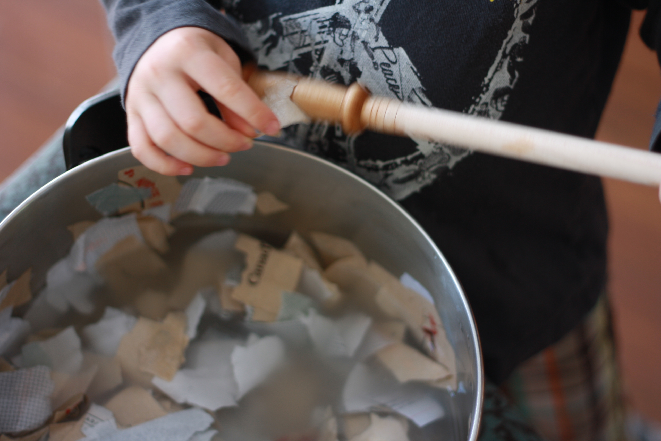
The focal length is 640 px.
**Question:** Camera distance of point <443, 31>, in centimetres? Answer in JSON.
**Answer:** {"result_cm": 26.2}

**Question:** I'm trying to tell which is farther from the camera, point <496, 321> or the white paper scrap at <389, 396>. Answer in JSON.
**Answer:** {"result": "point <496, 321>"}

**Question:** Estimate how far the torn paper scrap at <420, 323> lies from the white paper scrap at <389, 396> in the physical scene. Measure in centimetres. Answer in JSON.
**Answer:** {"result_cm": 3.6}

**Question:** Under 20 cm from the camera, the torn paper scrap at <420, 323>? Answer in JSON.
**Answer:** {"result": false}

